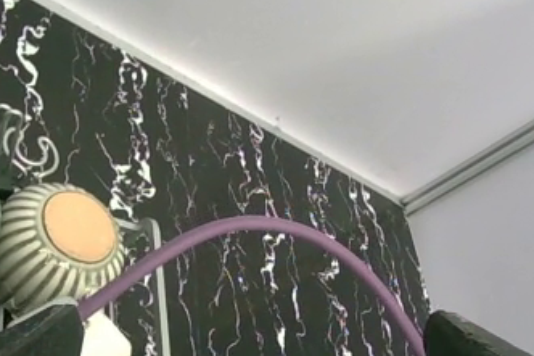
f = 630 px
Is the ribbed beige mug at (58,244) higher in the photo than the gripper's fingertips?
Yes.
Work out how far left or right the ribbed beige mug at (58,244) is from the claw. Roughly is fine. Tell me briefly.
140 mm to the left, more or less.
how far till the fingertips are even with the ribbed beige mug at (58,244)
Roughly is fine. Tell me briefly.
202 mm or so.
